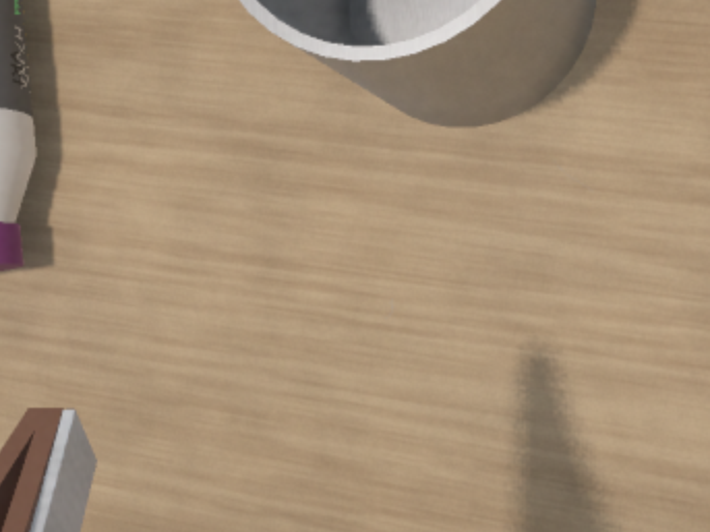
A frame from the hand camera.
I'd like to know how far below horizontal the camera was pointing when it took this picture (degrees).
72
